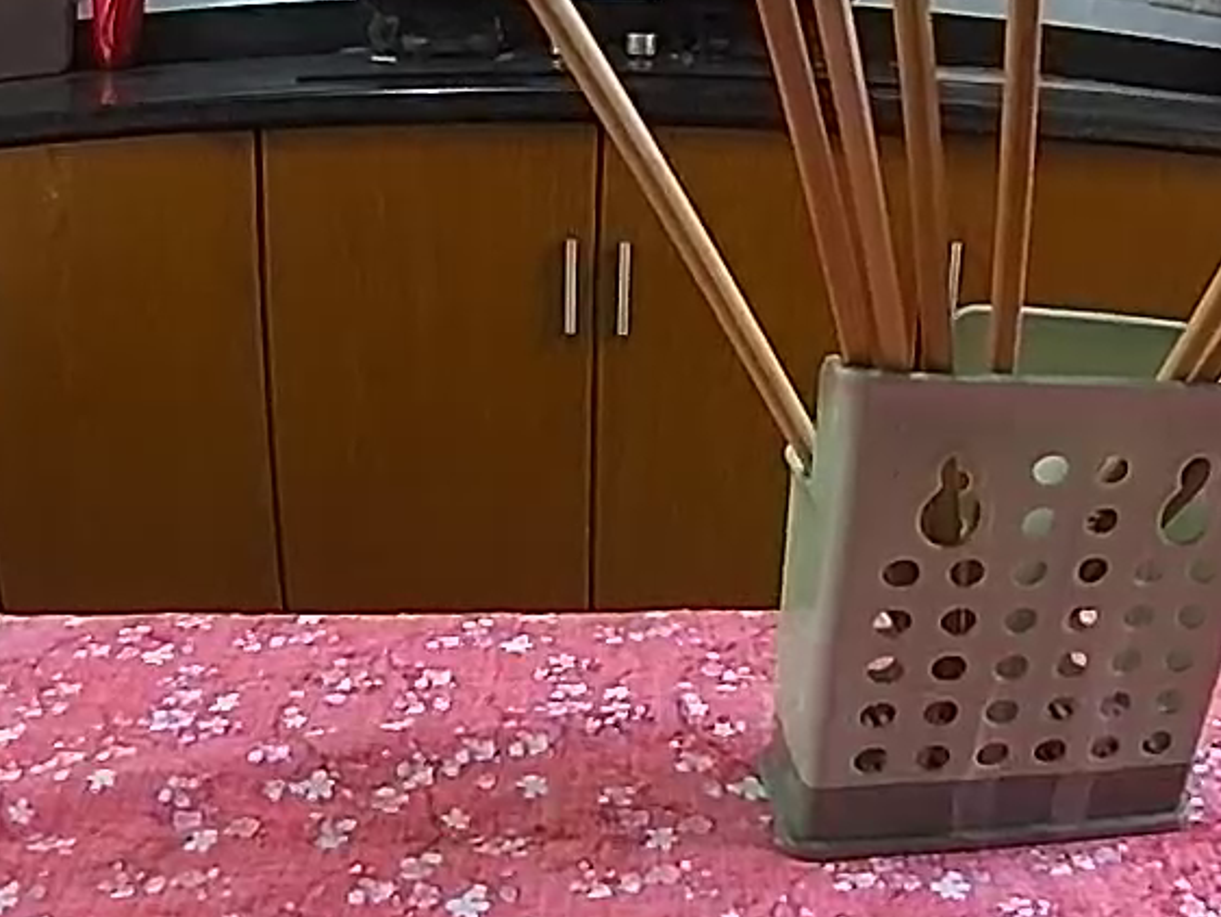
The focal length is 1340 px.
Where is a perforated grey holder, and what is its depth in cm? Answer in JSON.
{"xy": [1020, 572], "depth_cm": 34.6}
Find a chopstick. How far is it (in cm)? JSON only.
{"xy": [585, 61], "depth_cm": 26.6}
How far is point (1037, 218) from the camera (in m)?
1.498
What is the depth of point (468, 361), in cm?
151.4
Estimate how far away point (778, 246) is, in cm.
148.9
